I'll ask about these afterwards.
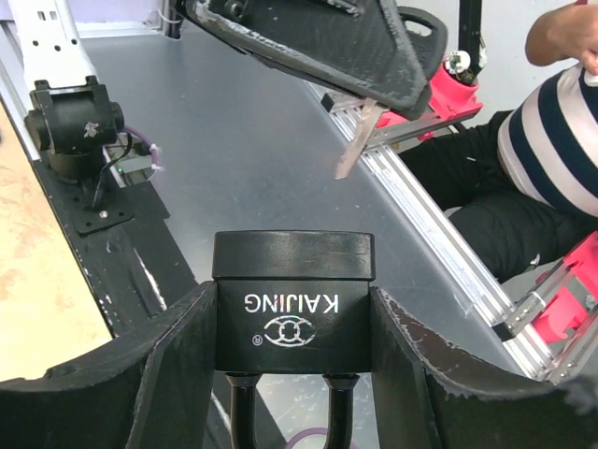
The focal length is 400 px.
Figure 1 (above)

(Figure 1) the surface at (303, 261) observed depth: 13 centimetres.
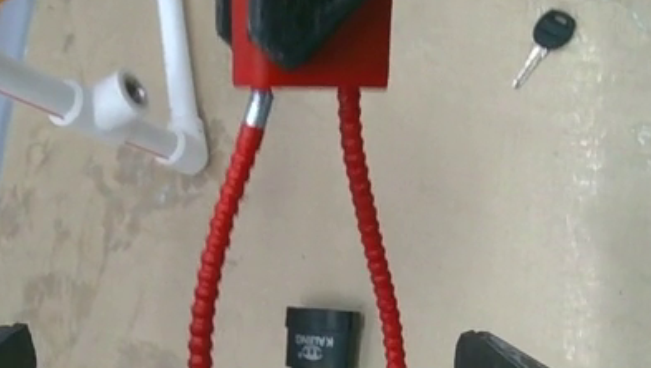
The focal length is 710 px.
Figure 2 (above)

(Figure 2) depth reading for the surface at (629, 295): 48 centimetres.
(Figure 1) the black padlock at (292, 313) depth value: 13 centimetres.
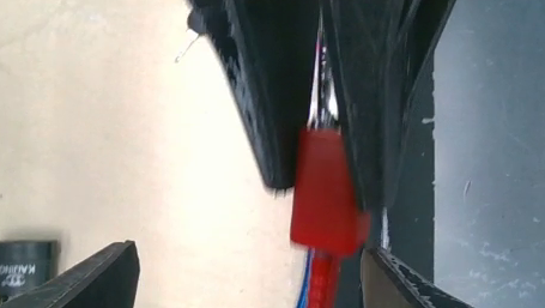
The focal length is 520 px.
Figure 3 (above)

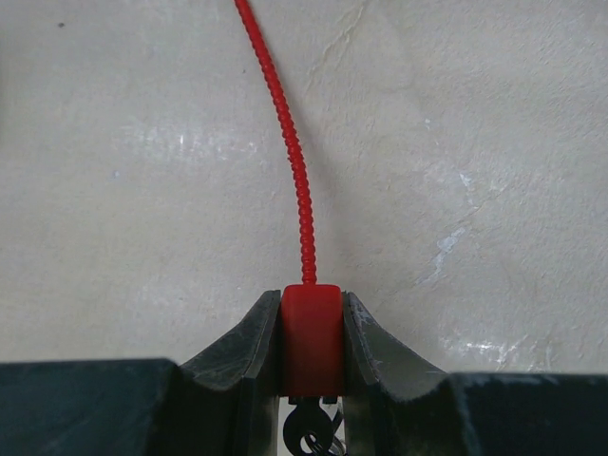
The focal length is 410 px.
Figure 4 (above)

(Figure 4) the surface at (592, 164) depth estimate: 16 centimetres.
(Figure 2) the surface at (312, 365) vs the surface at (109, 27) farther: The surface at (109, 27).
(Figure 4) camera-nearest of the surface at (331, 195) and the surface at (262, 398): The surface at (262, 398).
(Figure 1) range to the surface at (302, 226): 63 centimetres.
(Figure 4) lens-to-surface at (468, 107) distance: 16 centimetres.
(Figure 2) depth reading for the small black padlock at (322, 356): 53 centimetres.
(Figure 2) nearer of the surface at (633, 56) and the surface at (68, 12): The surface at (633, 56).
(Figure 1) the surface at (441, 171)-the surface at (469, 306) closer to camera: The surface at (469, 306).
